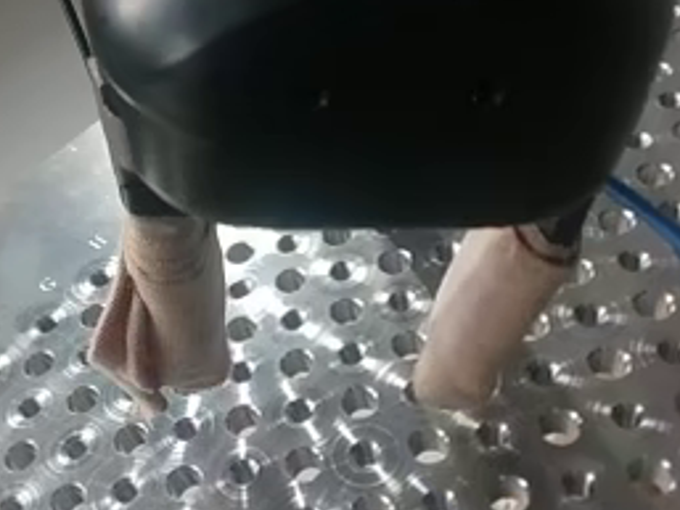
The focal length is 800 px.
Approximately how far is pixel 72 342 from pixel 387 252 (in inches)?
3.52

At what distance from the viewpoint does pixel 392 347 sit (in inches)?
7.77

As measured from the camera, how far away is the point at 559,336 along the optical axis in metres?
0.192

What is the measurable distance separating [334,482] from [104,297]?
91mm

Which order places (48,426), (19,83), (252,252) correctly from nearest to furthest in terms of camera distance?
(48,426) → (252,252) → (19,83)

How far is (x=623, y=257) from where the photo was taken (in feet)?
0.673

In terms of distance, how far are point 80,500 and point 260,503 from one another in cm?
4.4

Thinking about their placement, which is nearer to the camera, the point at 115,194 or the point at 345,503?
the point at 345,503

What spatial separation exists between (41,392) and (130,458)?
0.118ft

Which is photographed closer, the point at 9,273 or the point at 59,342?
the point at 59,342

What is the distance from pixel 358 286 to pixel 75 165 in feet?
0.380

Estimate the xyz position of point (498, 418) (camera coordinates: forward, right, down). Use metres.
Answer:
(0.179, 0.035, 0.036)

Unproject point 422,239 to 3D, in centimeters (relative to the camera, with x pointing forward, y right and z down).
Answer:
(22.0, 2.2, -0.4)

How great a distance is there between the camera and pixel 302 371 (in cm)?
19.7

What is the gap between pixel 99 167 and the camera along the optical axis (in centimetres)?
26.5

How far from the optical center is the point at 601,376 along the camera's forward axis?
183 mm

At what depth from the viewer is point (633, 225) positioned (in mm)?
211

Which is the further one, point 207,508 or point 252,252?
point 252,252

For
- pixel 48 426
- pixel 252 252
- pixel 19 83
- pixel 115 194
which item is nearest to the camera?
pixel 48 426

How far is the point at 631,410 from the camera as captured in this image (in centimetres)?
17.6

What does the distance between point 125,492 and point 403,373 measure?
0.071 metres

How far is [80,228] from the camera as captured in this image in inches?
9.70

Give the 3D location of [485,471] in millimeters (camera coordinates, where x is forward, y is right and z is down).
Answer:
(171, 31, 46)
